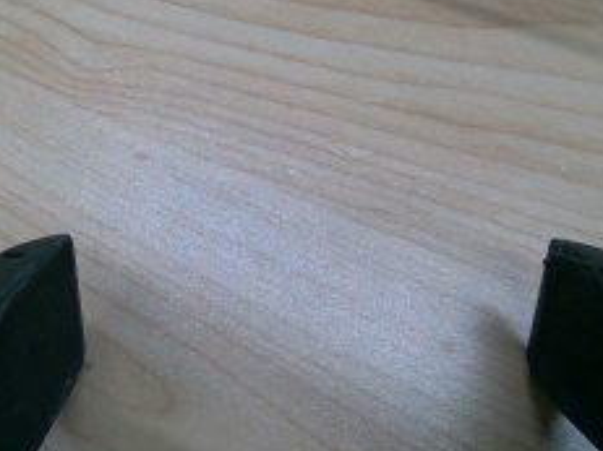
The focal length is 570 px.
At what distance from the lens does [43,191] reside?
11.4cm

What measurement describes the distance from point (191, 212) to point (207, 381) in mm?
35

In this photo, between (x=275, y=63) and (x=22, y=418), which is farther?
(x=275, y=63)

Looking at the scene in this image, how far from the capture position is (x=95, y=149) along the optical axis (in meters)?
0.12

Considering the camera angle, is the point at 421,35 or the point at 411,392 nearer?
the point at 411,392

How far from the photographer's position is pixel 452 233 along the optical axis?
4.56 inches

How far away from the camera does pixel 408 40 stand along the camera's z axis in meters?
0.14

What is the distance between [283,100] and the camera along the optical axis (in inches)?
5.11

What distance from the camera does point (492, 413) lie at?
9.9cm

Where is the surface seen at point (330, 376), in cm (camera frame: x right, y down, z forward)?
(0.5, 2.7, 10.0)

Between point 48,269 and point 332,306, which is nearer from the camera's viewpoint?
point 48,269

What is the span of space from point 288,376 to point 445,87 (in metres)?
0.08

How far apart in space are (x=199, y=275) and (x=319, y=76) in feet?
0.18

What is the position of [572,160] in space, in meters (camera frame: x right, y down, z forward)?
(0.058, -0.014, 0.127)

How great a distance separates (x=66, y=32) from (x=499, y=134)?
104 mm

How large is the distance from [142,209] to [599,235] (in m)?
0.09

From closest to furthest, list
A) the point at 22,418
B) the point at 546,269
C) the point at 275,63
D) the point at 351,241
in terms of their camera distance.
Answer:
the point at 22,418, the point at 546,269, the point at 351,241, the point at 275,63

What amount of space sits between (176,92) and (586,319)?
9.4 cm

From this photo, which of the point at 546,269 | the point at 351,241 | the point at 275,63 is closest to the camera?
the point at 546,269

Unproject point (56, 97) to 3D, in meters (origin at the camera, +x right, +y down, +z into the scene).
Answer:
(-0.056, -0.029, 0.126)

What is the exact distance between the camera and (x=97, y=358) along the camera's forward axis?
0.10 meters

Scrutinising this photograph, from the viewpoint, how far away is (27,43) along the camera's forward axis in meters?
0.13

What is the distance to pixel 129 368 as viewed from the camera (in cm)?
9.8
